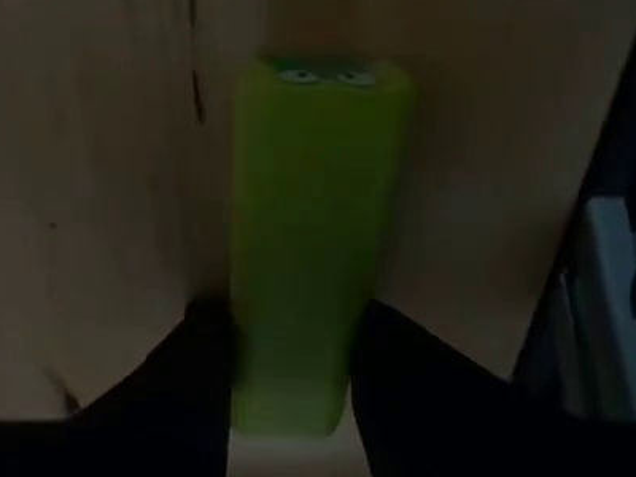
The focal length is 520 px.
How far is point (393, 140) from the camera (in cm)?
7.5
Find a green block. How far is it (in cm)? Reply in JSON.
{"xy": [320, 112], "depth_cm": 7.2}
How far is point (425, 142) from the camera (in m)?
0.083
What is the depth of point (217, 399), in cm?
7.5
